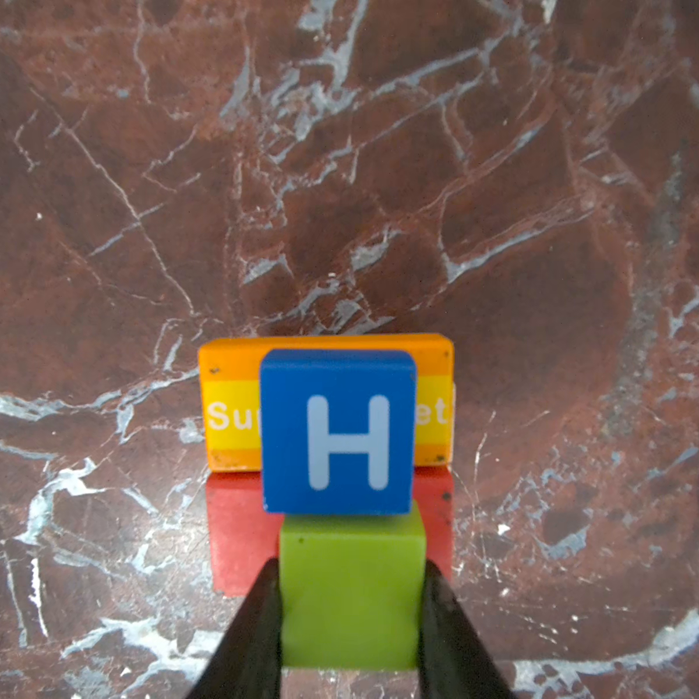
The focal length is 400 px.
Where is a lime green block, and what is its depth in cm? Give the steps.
Location: (352, 598)
Opposite edges: (279, 584), (423, 586)
Apparent size = sqrt((423 - 279)**2 + (586 - 584)**2) = 144 px
True size ~ 3.0 cm
Depth = focal length * true size / apparent size = 400 * 3.0 / 144 = 8.3 cm
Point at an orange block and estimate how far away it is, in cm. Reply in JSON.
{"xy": [223, 412], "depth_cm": 9.1}
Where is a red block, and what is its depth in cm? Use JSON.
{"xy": [235, 531], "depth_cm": 9.5}
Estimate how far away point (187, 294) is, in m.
0.130
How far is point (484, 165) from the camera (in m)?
0.123
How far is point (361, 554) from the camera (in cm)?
8.0
